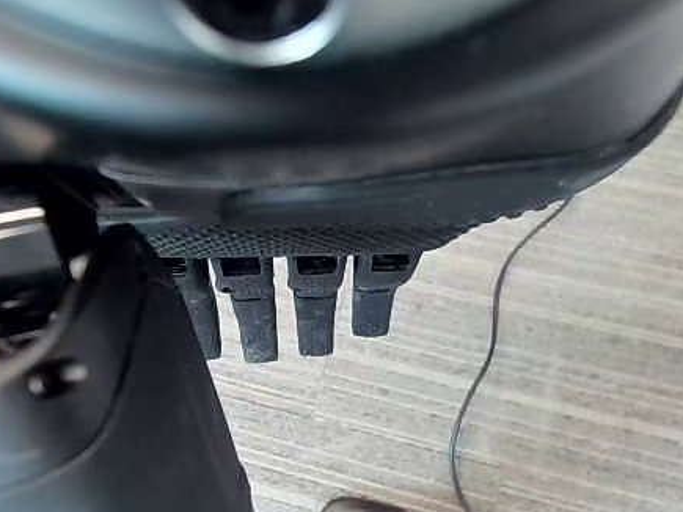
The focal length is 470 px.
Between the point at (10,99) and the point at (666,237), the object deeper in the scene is the point at (666,237).
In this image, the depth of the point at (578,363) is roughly 0.606 m.
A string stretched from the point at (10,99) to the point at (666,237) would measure 0.738 m.
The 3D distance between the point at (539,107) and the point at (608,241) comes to 0.656 m.
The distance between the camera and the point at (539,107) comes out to 0.064 m.
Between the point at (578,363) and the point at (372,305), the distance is 0.540 m.
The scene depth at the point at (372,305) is 0.162 m.
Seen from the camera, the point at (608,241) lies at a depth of 0.639 m.
